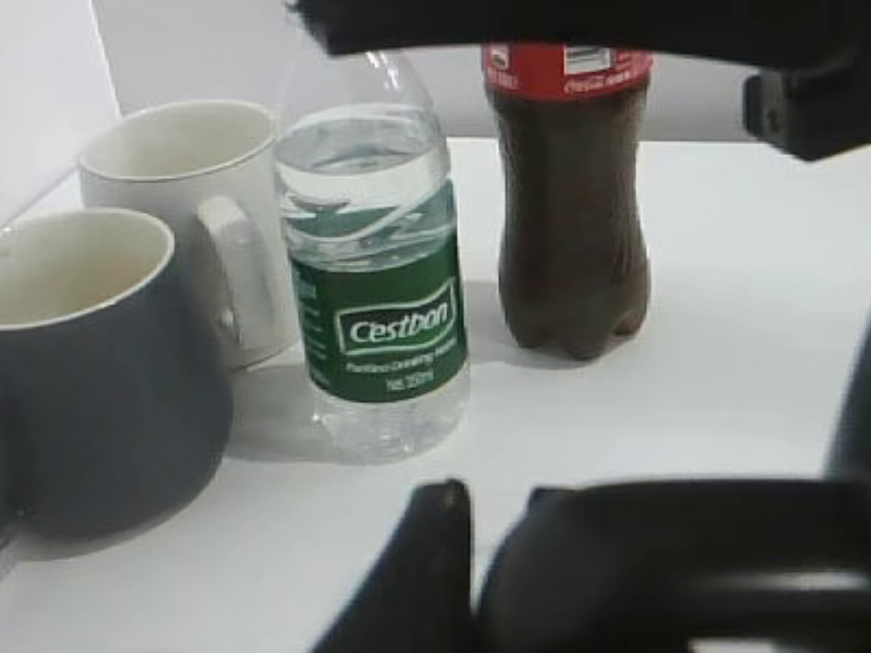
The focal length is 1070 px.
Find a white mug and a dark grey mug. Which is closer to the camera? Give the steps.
White mug: pixel (199, 214), depth ≈ 40.4 cm
Dark grey mug: pixel (59, 379), depth ≈ 32.8 cm
Comparison: 32.8 < 40.4
Closer: dark grey mug
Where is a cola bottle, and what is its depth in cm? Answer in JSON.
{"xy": [569, 205], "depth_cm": 40.2}
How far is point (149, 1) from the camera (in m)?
0.660
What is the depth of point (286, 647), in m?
0.315
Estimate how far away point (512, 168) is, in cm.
40.7
